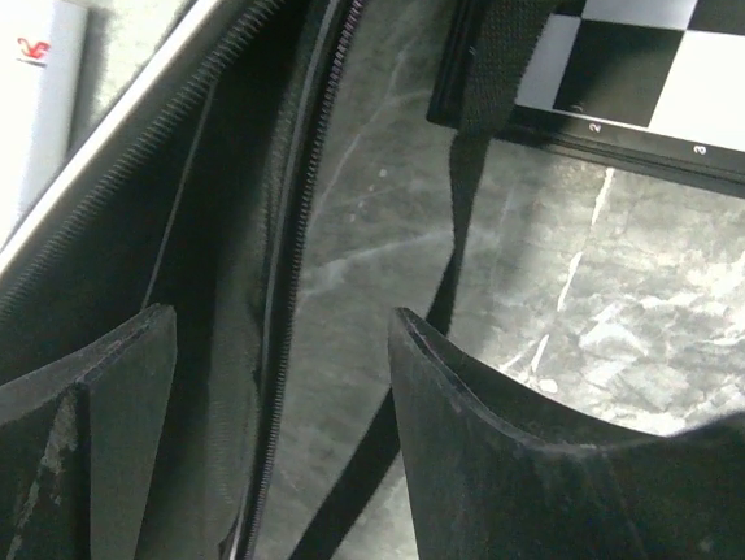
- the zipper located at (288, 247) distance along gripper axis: 12 millimetres
